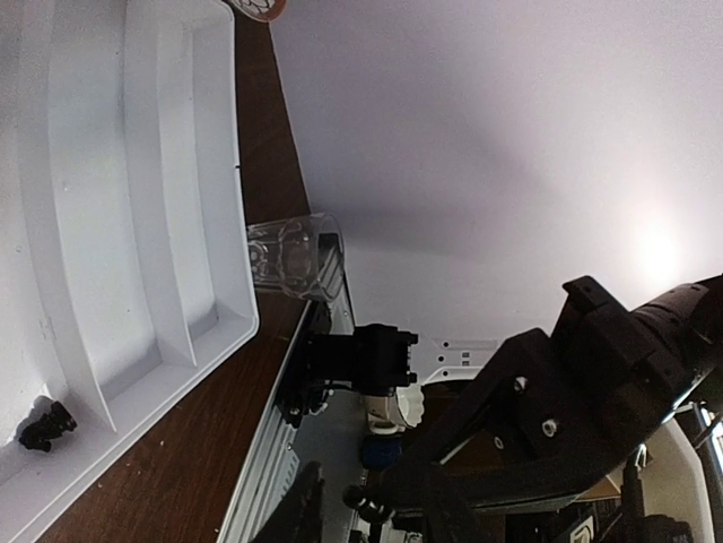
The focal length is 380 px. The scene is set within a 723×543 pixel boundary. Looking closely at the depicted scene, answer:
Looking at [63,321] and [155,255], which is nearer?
[63,321]

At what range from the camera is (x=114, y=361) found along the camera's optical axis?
194mm

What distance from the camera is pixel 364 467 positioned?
799mm

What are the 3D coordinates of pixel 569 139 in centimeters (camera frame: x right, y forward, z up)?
(27.6, 45.4, 19.8)

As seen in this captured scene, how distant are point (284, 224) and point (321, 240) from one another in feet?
0.122

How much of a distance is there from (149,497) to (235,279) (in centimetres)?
18.3

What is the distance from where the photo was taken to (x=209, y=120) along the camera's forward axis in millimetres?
262

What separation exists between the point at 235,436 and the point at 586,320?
32.6cm

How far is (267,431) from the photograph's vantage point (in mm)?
395

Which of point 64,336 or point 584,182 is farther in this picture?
point 584,182

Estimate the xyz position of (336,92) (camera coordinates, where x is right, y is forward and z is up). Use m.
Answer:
(-0.047, 0.472, 0.258)

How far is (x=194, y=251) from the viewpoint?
27.9 cm

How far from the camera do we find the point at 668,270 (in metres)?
0.519

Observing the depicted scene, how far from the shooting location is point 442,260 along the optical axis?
608mm

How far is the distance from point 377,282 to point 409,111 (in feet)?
0.963

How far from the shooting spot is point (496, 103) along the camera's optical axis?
1.479 ft

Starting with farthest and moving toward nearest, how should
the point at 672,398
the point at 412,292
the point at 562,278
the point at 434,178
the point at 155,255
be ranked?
the point at 412,292
the point at 562,278
the point at 434,178
the point at 155,255
the point at 672,398

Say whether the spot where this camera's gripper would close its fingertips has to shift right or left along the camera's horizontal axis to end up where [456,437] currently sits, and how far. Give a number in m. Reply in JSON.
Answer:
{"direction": "right", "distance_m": 0.031}

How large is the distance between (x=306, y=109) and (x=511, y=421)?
0.479 m

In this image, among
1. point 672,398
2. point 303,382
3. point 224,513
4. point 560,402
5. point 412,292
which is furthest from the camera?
point 412,292

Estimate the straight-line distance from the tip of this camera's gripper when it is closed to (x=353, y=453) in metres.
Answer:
0.708

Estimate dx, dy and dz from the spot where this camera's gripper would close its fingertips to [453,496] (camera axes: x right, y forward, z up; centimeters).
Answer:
(1.7, -2.0, 0.6)

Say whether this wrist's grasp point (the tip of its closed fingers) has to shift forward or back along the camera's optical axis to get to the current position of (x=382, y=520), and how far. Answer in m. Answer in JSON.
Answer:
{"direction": "forward", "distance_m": 0.023}

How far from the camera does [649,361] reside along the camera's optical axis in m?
0.104

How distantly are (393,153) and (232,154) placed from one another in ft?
0.982

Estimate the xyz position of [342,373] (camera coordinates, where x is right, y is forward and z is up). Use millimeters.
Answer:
(-36, 474, -115)

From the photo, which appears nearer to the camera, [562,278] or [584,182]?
[584,182]
